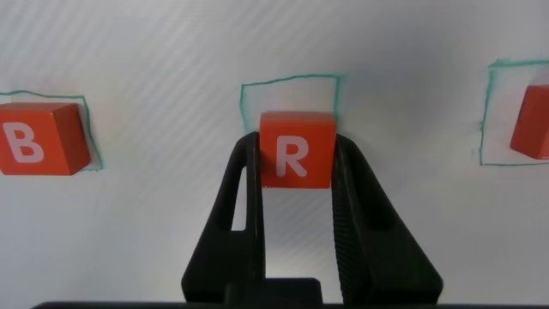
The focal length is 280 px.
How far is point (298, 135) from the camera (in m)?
0.107
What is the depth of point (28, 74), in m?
0.117
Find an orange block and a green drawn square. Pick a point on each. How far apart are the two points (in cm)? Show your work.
Orange block: pixel (536, 124), depth ≈ 11.7 cm
Green drawn square: pixel (290, 99), depth ≈ 12.1 cm
Offset in the image plane ≈ 10.5 cm
Depth offset = 12.1 - 11.7 = 0.4 cm
Distance = sqrt(offset in the image plane^2 + depth offset^2) = sqrt(10.5^2 + 0.4^2) = 10.5 cm
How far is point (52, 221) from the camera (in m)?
0.144
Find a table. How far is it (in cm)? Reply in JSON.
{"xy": [171, 51], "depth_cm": 11.4}
